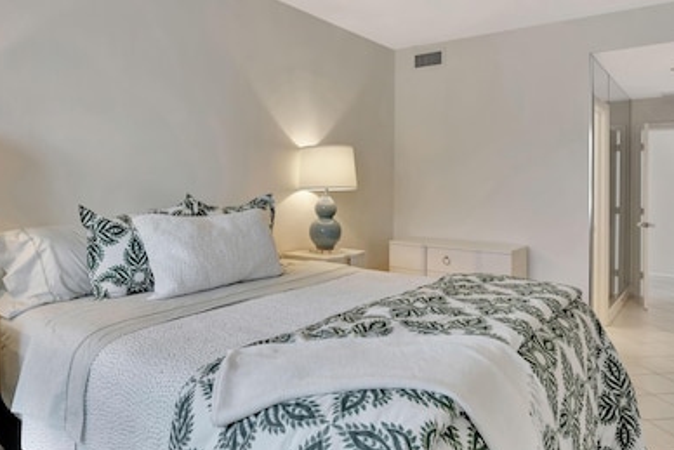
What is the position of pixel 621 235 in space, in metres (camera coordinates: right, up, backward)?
(3.07, -0.09, -6.04)

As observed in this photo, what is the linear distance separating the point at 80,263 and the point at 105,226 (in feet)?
0.63

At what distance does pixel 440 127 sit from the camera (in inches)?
189

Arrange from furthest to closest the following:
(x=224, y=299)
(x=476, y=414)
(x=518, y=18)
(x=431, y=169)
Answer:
1. (x=431, y=169)
2. (x=518, y=18)
3. (x=224, y=299)
4. (x=476, y=414)

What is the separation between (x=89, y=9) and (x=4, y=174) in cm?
94

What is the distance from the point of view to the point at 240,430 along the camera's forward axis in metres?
1.15

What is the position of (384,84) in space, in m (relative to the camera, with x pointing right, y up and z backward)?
(0.43, 1.34, -4.86)

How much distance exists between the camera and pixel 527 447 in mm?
1335

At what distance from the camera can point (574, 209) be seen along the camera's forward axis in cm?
428

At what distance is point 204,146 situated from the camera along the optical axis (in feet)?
10.1

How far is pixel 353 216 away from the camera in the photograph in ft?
14.7

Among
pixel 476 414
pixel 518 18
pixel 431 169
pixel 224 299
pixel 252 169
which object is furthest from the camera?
pixel 431 169

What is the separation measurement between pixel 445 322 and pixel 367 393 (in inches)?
24.6

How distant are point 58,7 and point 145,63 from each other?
52cm

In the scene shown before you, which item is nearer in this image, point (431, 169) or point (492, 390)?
point (492, 390)

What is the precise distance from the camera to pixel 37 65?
2.24m

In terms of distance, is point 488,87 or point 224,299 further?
point 488,87

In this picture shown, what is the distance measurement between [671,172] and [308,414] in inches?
304

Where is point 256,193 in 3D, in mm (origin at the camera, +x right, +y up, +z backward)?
(-566, 220, -3495)

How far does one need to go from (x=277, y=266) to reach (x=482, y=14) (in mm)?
2691

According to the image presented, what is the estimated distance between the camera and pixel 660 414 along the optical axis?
10.4 ft

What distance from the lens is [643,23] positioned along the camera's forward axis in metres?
3.94

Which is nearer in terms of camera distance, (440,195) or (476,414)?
(476,414)
